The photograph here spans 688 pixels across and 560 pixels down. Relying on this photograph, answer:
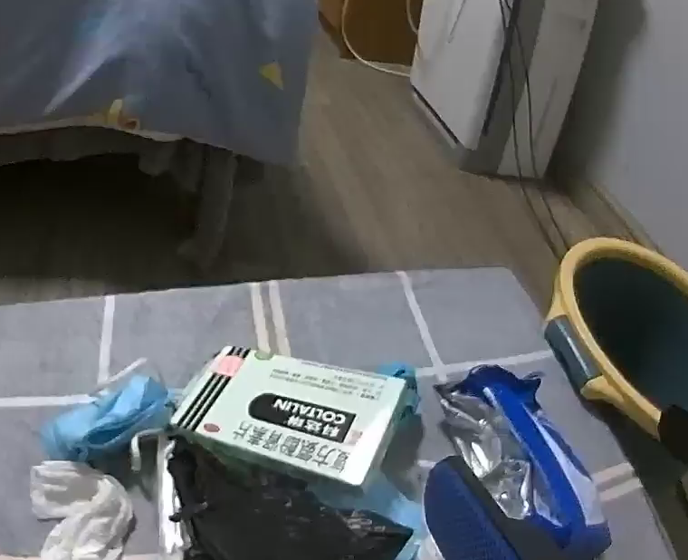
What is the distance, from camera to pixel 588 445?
0.39 meters

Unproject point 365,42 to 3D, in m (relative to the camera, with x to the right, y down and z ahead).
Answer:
(0.095, -0.722, 1.606)

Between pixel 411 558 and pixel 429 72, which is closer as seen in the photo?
pixel 411 558

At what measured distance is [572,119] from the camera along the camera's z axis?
1204 millimetres

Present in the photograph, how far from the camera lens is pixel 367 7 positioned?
1529mm

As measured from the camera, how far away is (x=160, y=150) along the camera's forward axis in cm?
71.0

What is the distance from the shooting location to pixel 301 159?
1.10 meters

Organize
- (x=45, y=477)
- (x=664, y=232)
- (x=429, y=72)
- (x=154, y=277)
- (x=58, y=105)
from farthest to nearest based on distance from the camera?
(x=429, y=72), (x=664, y=232), (x=154, y=277), (x=58, y=105), (x=45, y=477)

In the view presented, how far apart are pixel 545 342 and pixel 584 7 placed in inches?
33.83

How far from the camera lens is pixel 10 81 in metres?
0.58

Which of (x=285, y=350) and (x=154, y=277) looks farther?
(x=154, y=277)

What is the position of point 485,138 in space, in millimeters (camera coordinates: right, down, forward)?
(313, -299, 1145)

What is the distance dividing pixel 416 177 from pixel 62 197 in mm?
687

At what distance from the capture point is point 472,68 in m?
1.11

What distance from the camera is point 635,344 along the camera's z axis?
609 mm

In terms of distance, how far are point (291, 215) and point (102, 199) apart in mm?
327

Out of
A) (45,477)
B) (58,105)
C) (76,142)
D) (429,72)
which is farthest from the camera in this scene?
(429,72)

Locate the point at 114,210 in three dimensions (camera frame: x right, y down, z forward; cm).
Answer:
(-37.6, -11.9, 86.5)

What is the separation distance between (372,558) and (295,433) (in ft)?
0.29

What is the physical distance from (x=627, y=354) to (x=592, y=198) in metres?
0.63

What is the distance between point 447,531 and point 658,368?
2.021 feet

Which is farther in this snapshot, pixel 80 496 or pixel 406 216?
pixel 406 216

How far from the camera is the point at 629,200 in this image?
1055mm
